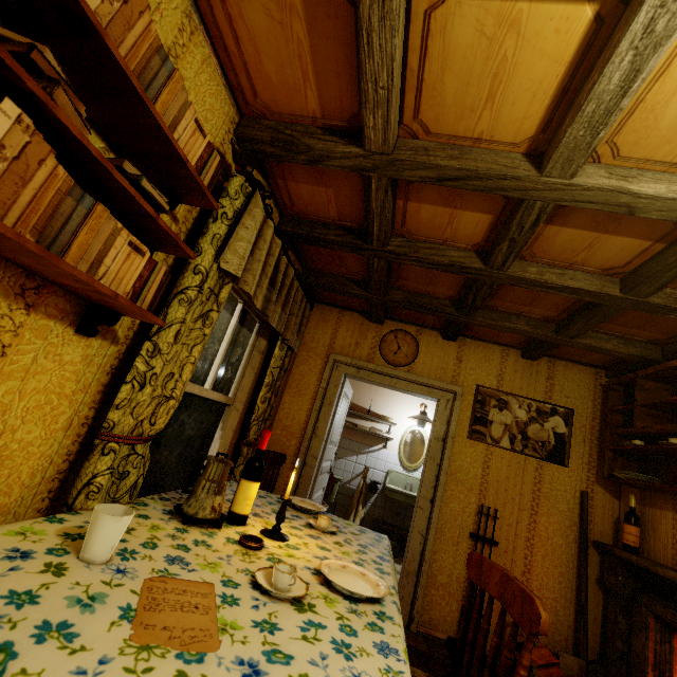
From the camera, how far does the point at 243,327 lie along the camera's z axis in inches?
106

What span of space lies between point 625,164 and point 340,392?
3092 millimetres

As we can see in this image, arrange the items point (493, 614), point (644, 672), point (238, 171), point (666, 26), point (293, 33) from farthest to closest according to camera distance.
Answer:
1. point (493, 614)
2. point (644, 672)
3. point (238, 171)
4. point (293, 33)
5. point (666, 26)

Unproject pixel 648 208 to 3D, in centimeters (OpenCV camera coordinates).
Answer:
(144, -60, 157)

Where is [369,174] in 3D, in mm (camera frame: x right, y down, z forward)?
(172, -906, 1865)

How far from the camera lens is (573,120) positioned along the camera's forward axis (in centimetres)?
132

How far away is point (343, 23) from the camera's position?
134 cm

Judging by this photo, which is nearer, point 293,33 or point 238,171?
point 293,33

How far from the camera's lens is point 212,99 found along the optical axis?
1.66 meters

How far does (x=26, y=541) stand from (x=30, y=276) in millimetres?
797

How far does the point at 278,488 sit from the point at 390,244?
8.94 feet

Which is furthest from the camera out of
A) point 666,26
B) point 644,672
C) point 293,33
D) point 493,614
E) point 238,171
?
point 493,614

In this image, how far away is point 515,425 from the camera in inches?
139

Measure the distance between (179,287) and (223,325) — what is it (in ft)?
2.81

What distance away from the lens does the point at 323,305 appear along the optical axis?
4.21 meters

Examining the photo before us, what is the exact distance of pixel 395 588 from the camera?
4.97ft

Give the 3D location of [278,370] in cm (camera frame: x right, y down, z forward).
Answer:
(-53, 29, 299)

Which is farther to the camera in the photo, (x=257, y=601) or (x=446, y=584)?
(x=446, y=584)

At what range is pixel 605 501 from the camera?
10.6ft

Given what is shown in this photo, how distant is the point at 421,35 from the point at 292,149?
81 cm

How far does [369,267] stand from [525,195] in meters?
1.34

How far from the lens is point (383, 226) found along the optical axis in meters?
2.29

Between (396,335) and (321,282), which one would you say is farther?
(396,335)
